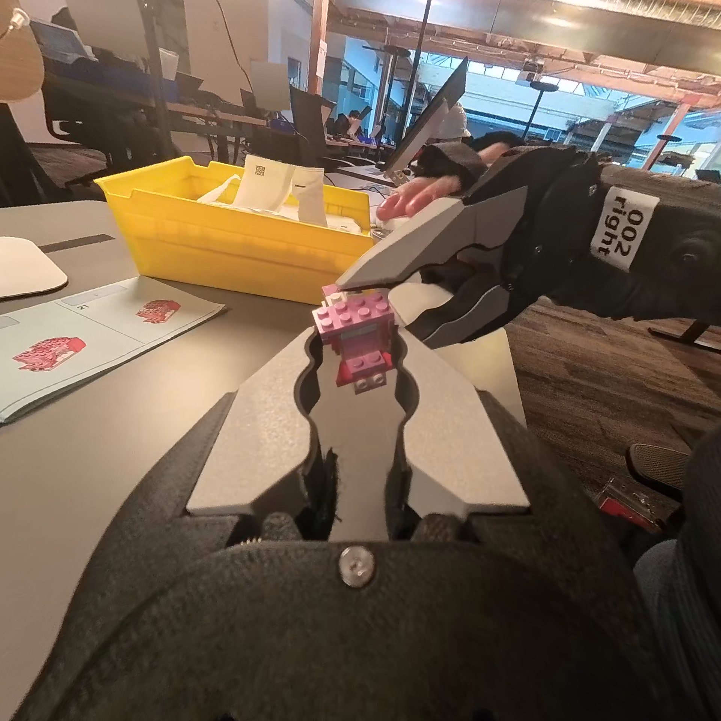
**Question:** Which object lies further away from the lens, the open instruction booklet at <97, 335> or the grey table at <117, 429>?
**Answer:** the open instruction booklet

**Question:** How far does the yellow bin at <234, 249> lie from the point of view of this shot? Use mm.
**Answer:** 340 mm

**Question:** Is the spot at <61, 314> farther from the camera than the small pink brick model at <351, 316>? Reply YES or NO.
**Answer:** YES

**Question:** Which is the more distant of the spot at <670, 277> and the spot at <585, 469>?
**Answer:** the spot at <585, 469>

